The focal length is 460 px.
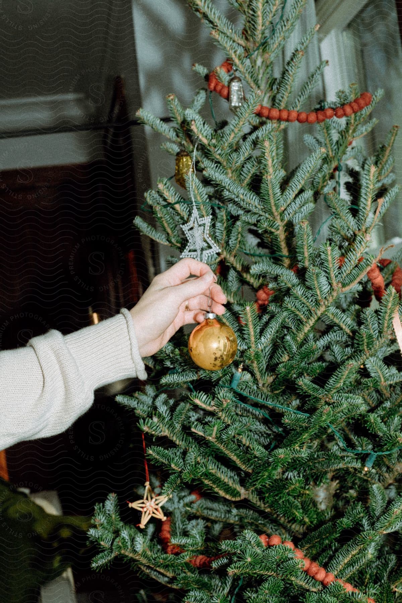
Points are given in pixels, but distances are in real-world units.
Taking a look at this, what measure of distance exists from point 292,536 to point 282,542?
0.43ft

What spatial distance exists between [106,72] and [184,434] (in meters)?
1.34

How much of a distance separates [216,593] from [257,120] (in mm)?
736

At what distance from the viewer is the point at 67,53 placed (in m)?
1.47

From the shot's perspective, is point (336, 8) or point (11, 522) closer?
point (336, 8)

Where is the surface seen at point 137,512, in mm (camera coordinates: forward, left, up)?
(1230, 171, -567)

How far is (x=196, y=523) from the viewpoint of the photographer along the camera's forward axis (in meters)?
0.80

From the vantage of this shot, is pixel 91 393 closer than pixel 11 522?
Yes

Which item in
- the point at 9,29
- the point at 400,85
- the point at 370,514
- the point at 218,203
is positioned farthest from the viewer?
the point at 9,29

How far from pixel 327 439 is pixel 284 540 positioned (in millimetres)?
166

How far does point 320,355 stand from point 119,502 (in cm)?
108

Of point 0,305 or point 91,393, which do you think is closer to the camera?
point 91,393

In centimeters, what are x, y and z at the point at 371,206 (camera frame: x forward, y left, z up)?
(68, -25, 14)

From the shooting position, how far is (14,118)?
1.54m

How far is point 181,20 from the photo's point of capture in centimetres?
136

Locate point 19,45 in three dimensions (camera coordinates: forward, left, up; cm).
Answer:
(144, 57, 81)

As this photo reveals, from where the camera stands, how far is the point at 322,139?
0.83 m

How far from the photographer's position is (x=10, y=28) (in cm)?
140

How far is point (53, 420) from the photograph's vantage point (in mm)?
610

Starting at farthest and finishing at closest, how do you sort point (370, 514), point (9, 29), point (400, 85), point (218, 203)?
point (9, 29) → point (400, 85) → point (218, 203) → point (370, 514)

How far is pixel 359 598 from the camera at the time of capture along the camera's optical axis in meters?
0.55

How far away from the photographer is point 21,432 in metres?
0.58

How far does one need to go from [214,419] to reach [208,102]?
0.97m
